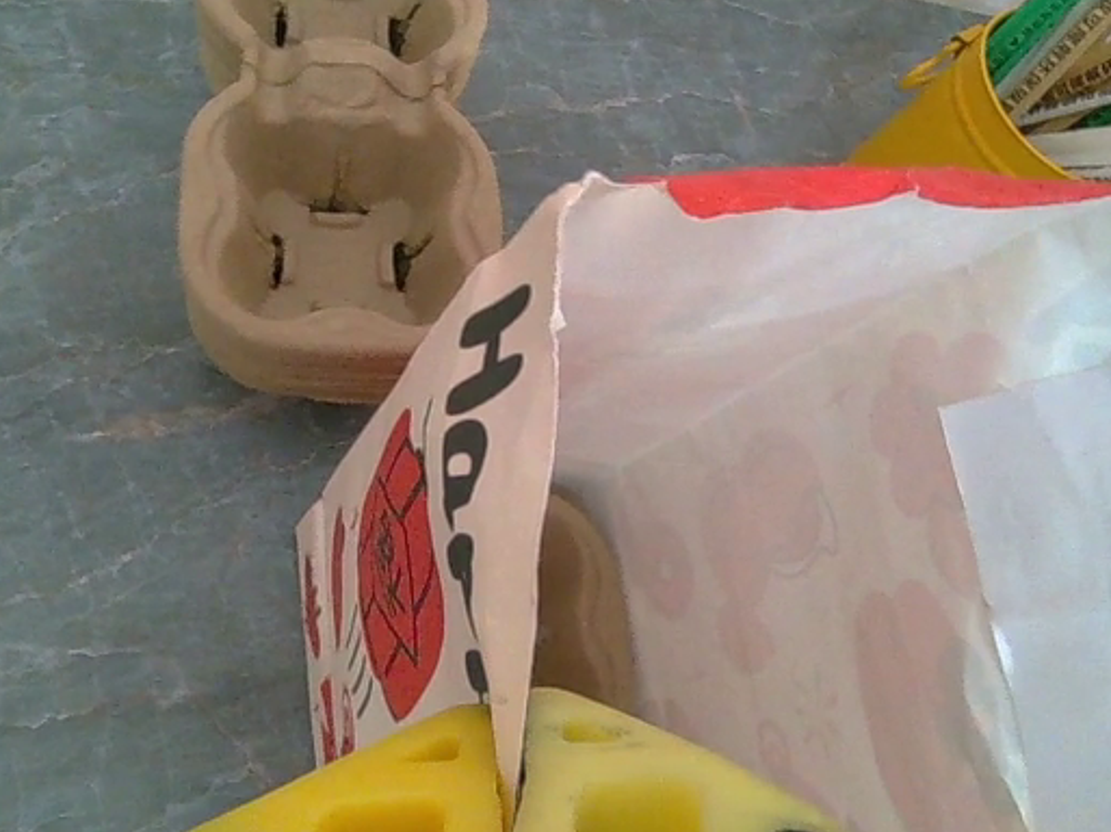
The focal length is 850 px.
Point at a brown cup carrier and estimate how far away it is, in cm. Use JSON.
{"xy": [341, 204], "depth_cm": 33.1}
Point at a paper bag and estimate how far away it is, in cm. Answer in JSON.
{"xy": [884, 438], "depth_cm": 17.8}
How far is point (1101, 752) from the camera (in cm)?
14.5
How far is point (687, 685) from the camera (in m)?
0.252
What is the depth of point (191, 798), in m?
0.295
